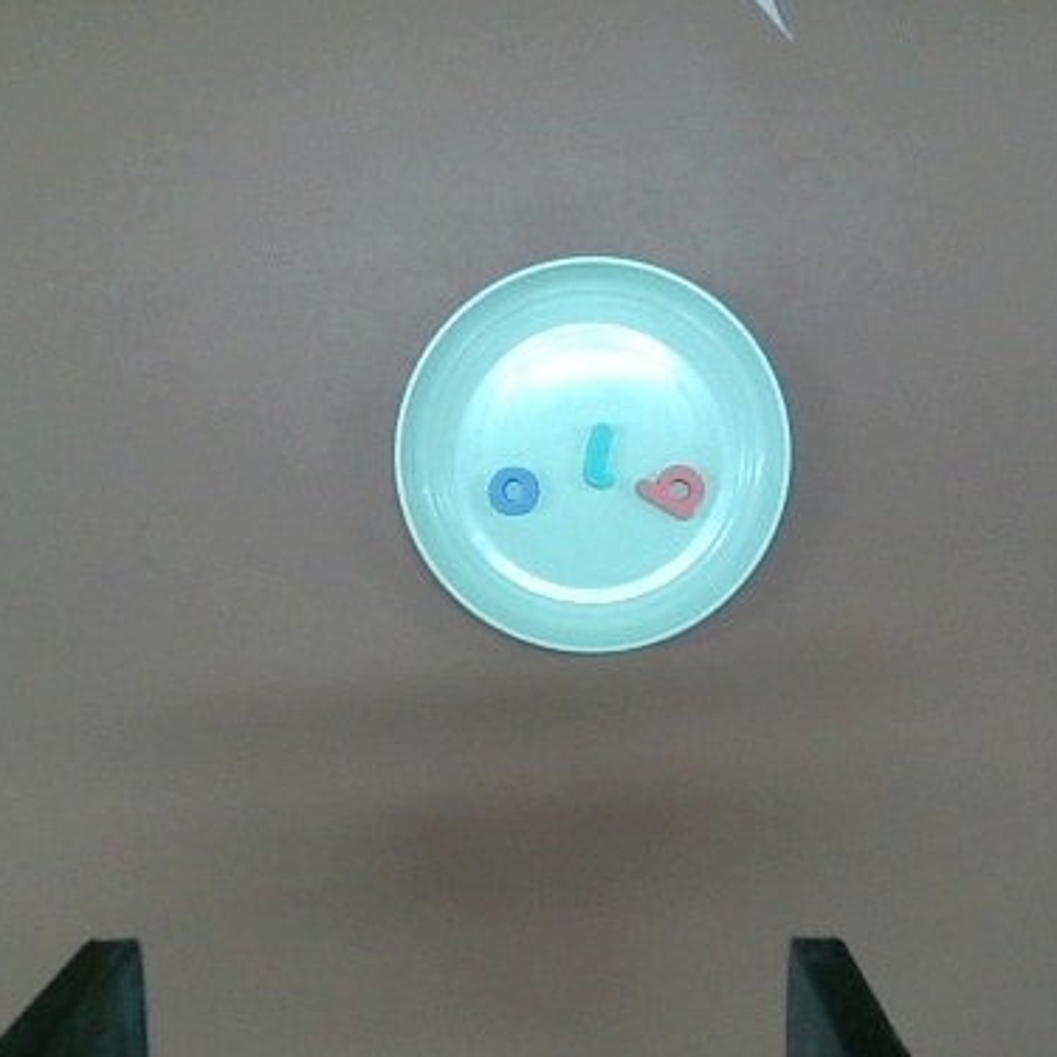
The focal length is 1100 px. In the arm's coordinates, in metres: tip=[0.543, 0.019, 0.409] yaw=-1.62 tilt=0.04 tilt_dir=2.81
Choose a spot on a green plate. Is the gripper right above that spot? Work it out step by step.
Green plate: pixel (596, 441)
Where the gripper would land: (529, 568)
Gap right in the image ≈ 0.036 m
Gap up in the image ≈ 0.065 m
Image right, in the arm's axes = (cos(yaw), sin(yaw)) = (cos(-1.62), sin(-1.62)) = (-0.049, -0.999)
Image up, in the arm's axes = (-sin(yaw), cos(yaw)) = (0.999, -0.049)
Move = gap right × image right + gap up × image up = 0.036 × (-0.049, -0.999) + 0.065 × (0.999, -0.049) = (0.063, -0.039) m
Goal = tip + move = (0.543, 0.019) + (0.063, -0.039) = (0.606, -0.020) m
Distance to move = √(0.063² + (-0.039)²) = 0.074 m
Lined up (within 0.02 m)? 0.074 ≥ 0.02, so no
